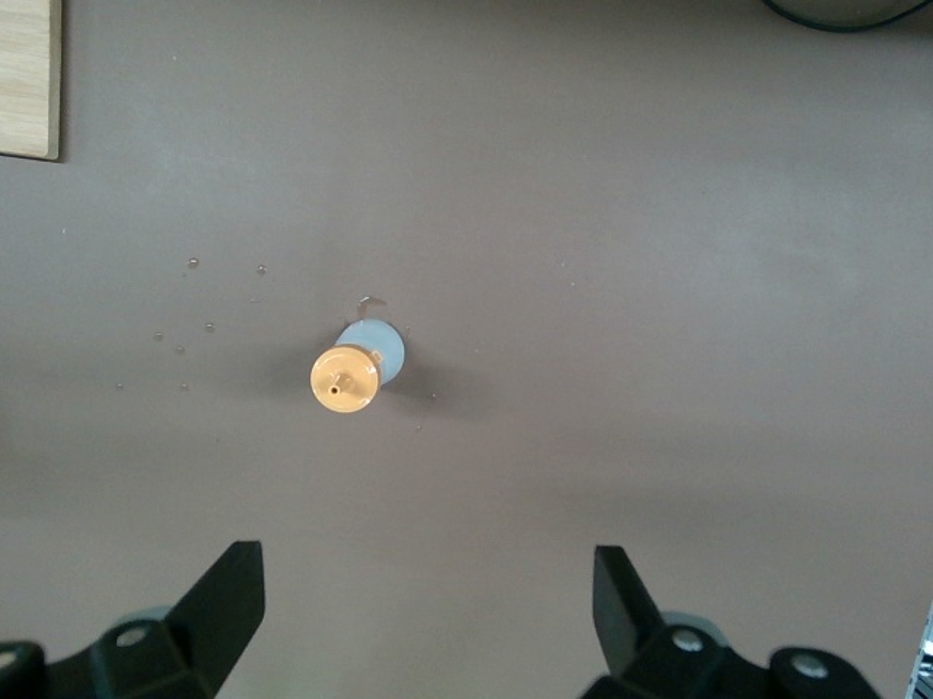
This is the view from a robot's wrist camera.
Gripper-frame vertical error to the sauce bottle located at [354, 372]?
=> It's 1.1 centimetres up.
How far does the TCP still need to travel forward to reach the level of the sauce bottle located at [354, 372]?
=> 28.4 centimetres ahead.
Tell me the sideways offset of the sauce bottle located at [354, 372] relative to the end effector.
=> That's 7.7 centimetres left.
